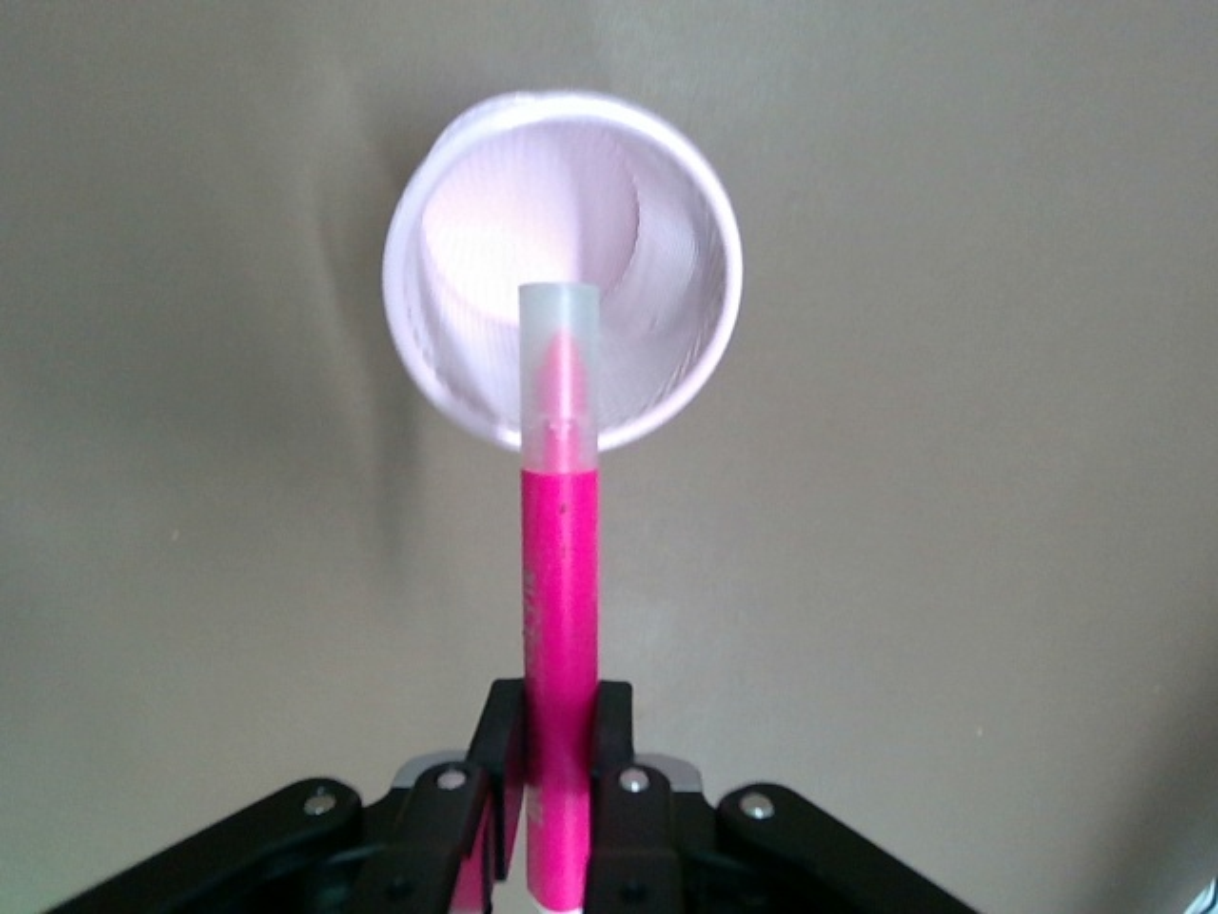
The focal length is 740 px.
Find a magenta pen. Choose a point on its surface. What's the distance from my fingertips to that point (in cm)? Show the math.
Where the fingertips would meet: pixel (565, 728), depth ≈ 16.4 cm
Magenta pen: pixel (560, 313), depth ≈ 13.8 cm
Ahead = object depth − fingertip depth = 13.8 − 16.4 = -2.6 cm
Right of the fingertips ≈ 0.1 cm
Down from the fingertips ≈ -8.7 cm
Total distance = √(ahead² + right² + down²) = √((-2.6)² + 0.1² + (-8.7)²) = 9.1 cm
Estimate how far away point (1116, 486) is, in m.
0.399
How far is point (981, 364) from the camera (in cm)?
34.3
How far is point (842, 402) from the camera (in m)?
0.336
